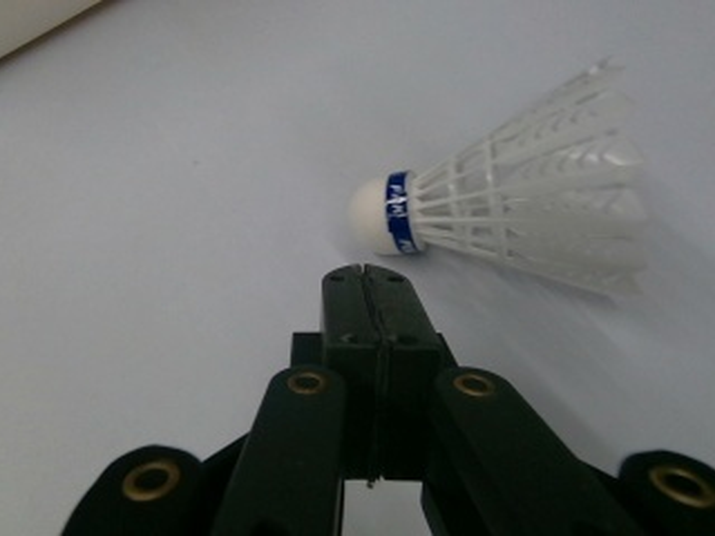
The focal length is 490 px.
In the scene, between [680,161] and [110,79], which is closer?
[680,161]

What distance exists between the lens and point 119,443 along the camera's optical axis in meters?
0.143

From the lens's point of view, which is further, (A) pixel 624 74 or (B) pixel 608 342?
(A) pixel 624 74

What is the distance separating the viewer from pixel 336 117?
0.195 meters

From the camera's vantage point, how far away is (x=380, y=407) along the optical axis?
77mm

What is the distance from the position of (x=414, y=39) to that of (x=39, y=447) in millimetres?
210

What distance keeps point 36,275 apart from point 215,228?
7.1cm

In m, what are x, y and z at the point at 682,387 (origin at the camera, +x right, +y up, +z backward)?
(0.088, -0.033, -0.141)

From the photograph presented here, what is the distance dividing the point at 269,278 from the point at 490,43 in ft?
0.441

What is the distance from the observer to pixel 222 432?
143mm

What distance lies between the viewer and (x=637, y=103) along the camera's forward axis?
18.5 cm

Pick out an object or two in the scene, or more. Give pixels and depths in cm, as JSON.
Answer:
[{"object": "shuttlecock", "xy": [521, 193], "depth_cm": 13.5}]

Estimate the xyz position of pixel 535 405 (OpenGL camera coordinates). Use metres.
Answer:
(0.049, -0.039, -0.141)

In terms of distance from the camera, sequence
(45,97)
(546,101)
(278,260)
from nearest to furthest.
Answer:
(278,260), (546,101), (45,97)

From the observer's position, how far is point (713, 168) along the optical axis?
0.171 metres

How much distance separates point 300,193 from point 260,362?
65 mm

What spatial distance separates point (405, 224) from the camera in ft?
0.478

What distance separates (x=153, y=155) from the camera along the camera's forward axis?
0.195m
